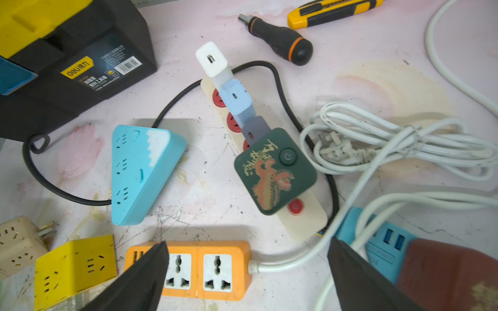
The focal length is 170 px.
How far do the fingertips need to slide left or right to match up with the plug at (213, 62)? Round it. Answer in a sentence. I need to move sideways to line up with the plug at (213, 62), and the move is 4 centimeters to the left.
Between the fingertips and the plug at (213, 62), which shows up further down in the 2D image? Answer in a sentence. In the 2D image, the fingertips appear further down.
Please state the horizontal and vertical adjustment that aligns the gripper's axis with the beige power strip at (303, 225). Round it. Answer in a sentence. The sideways and vertical offset from the gripper's axis to the beige power strip at (303, 225) is 6 centimeters to the right and 6 centimeters down.
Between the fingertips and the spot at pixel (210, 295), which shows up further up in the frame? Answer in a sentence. The fingertips are further up in the frame.
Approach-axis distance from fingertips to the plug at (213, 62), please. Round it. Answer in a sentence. Counting only the direction the gripper points, the plug at (213, 62) is ahead of the jaw tips by 16 centimeters.
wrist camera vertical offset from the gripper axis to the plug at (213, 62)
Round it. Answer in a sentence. In the gripper's frame, the plug at (213, 62)'s up/down displacement from the approach line is 8 centimeters up.
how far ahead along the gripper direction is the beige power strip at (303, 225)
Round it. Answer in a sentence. Along the gripper's pointing direction, the beige power strip at (303, 225) lies ahead of the fingertips by 7 centimeters.
